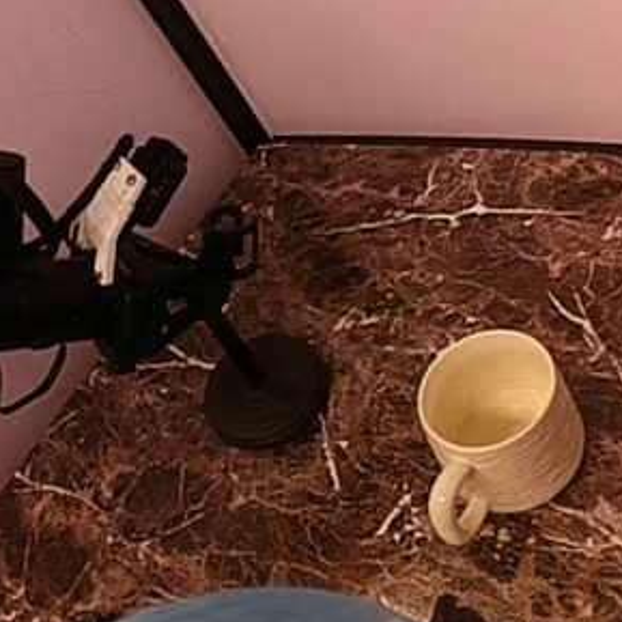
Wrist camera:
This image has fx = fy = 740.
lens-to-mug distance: 483 mm
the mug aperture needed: 91 mm
